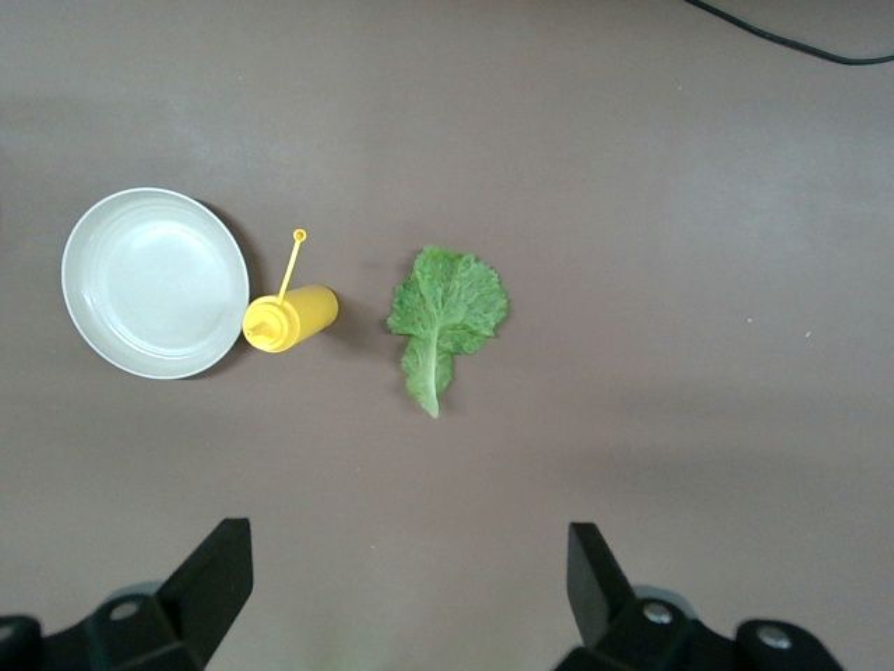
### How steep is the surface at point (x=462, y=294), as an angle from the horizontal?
14 deg

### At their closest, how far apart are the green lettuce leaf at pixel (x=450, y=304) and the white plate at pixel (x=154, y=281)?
150 mm

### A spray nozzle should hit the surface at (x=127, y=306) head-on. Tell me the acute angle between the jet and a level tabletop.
88 deg

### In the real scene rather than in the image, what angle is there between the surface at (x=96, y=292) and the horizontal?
25 deg

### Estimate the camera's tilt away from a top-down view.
10 deg

